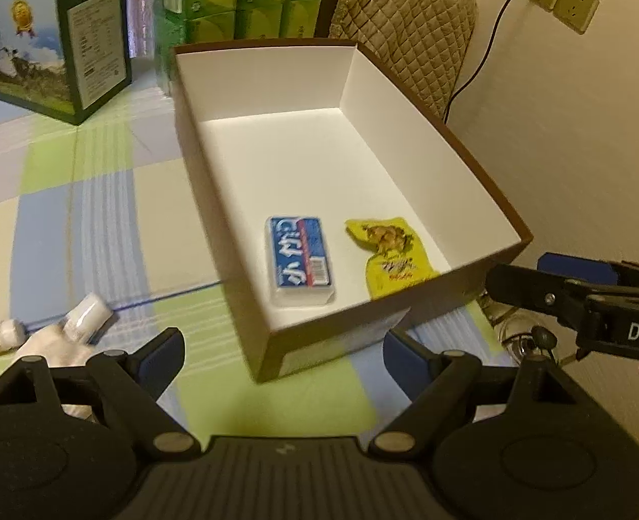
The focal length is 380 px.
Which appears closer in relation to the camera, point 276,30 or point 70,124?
point 70,124

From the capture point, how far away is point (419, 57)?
0.733 metres

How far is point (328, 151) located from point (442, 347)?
28.1 centimetres

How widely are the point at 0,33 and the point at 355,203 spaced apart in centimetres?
53.7

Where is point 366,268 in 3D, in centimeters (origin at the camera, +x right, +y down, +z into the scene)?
(4.7, 0.8, 37.8)

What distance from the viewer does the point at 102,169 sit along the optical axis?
38.3cm

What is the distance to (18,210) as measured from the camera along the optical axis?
324 millimetres

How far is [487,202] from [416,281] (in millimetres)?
106

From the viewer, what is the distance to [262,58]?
1.356ft

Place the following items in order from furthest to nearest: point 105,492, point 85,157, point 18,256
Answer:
1. point 85,157
2. point 18,256
3. point 105,492

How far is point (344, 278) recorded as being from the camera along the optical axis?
0.375 metres

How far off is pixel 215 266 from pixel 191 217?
0.066m

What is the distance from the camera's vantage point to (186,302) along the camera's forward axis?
0.326m

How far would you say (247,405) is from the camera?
0.289 m

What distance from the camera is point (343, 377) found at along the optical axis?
1.051ft

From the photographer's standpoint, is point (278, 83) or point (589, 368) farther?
point (589, 368)

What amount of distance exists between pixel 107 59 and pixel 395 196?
16.87 inches

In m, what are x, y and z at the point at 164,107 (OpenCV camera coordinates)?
(-0.213, -0.210, 0.463)

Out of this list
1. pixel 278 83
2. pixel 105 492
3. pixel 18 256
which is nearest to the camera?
pixel 105 492

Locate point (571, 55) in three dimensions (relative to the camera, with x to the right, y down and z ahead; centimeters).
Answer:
(53.0, -40.3, 56.2)

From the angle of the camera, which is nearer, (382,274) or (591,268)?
(591,268)

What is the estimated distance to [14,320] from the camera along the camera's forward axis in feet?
0.825

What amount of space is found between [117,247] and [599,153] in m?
0.843
